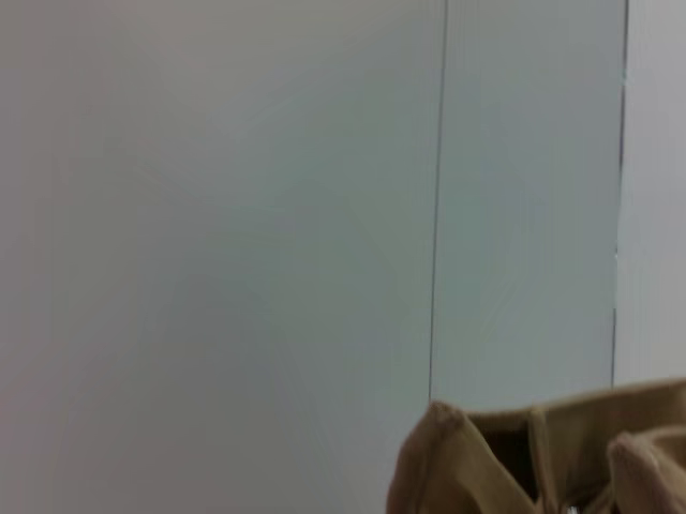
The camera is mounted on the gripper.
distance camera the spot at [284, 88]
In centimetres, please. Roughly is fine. 46cm
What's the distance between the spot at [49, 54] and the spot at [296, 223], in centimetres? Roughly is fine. 19cm
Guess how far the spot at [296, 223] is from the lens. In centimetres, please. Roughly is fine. 47cm
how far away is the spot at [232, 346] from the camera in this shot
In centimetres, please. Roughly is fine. 44cm
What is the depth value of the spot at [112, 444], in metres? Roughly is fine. 0.39m
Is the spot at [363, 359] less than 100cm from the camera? yes
